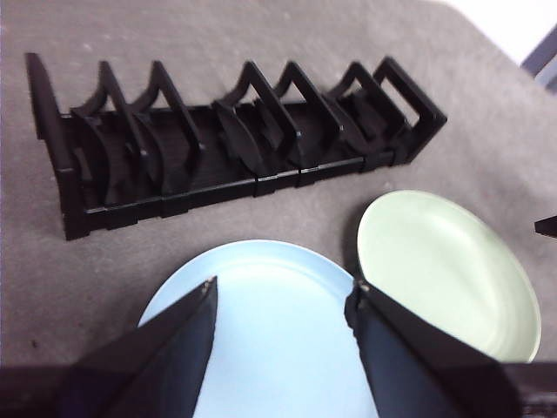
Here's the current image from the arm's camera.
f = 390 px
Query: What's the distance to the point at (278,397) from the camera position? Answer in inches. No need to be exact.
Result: about 11 in
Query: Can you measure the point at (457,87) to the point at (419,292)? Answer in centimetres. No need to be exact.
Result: about 48 cm
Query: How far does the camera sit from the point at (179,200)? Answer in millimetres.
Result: about 346 mm
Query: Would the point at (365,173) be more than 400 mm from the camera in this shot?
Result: yes
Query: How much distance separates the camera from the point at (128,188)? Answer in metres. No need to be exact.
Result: about 0.31 m
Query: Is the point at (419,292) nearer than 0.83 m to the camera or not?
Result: yes
